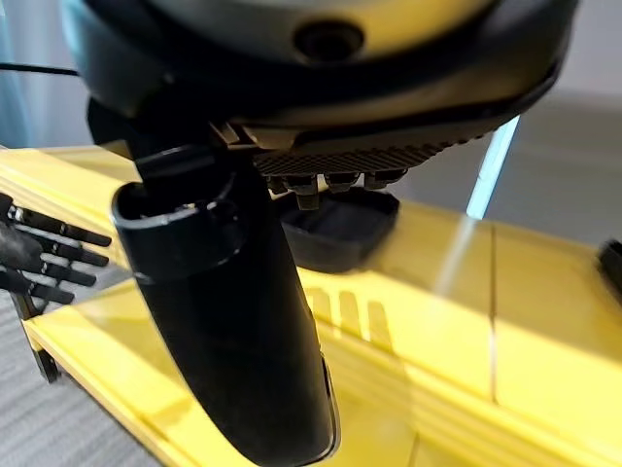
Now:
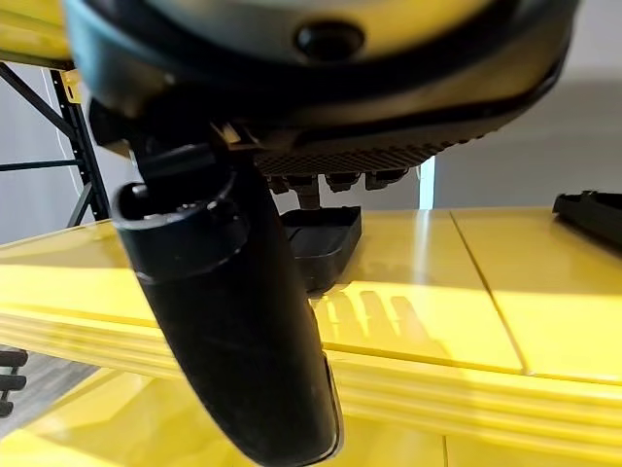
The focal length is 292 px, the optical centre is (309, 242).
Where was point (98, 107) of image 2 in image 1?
on the gripper
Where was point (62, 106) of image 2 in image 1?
hidden
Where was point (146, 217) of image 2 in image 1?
on the gripper
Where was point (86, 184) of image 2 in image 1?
hidden
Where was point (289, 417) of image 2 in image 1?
on the gripper
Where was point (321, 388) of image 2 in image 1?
on the gripper
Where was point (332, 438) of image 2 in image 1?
on the gripper
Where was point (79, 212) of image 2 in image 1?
hidden
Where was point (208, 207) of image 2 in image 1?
on the gripper
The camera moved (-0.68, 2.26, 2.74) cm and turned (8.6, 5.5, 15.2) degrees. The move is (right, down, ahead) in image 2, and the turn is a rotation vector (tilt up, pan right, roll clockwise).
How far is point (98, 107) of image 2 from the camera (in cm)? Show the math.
Match in image 1: it moves with the camera, so can't triangulate
Depth ≈ 5.5 cm
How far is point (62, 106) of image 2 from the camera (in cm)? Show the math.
Match in image 1: hidden, so can't triangulate
Depth ≈ 72.5 cm
